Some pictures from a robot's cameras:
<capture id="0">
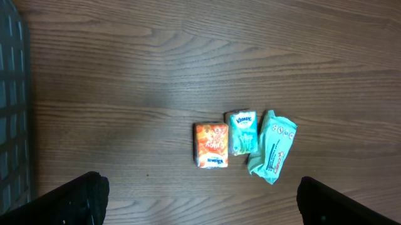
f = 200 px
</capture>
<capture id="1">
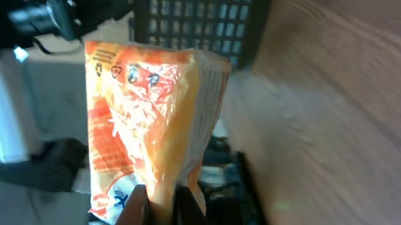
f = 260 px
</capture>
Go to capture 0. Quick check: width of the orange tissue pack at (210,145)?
2.1 inches
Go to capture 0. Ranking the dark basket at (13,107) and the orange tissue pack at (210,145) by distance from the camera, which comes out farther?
The orange tissue pack
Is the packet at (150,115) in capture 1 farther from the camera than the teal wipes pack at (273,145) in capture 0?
Nope
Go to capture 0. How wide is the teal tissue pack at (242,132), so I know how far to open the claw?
2.0 inches
